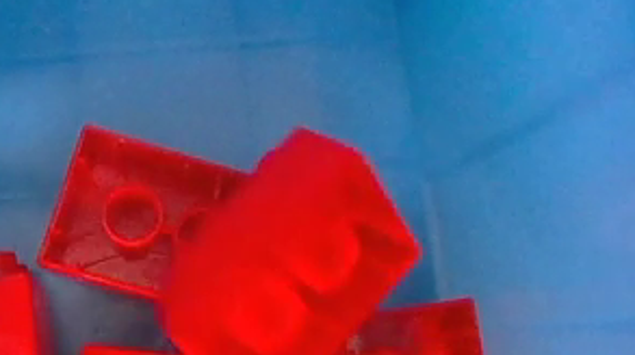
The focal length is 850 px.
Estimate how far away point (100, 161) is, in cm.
18.3
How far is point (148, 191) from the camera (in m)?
0.179
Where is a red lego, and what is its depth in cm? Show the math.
Location: (133, 198)
Opposite edges: (117, 287), (164, 147)
Apparent span = √((164 − 117)² + (287 − 147)²) = 148 px
Real span ≈ 3.1 cm
Distance from the camera = focal length × real span ÷ apparent span = 850 × 3.1 ÷ 148 = 17.8 cm
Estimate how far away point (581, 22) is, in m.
0.139
